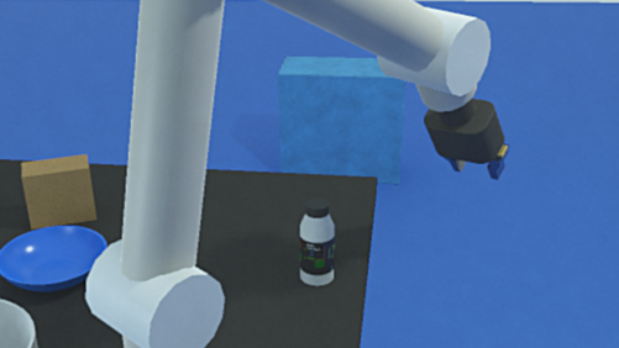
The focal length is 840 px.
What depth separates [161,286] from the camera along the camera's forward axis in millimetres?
697

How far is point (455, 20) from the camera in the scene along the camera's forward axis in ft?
3.046

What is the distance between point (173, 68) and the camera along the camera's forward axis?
0.653 metres

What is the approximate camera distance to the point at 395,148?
297.9 centimetres

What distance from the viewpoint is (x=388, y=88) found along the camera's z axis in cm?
288.2

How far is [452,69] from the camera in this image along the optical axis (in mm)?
929

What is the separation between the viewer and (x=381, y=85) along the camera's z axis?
288.1cm

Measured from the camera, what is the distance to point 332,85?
9.516 feet
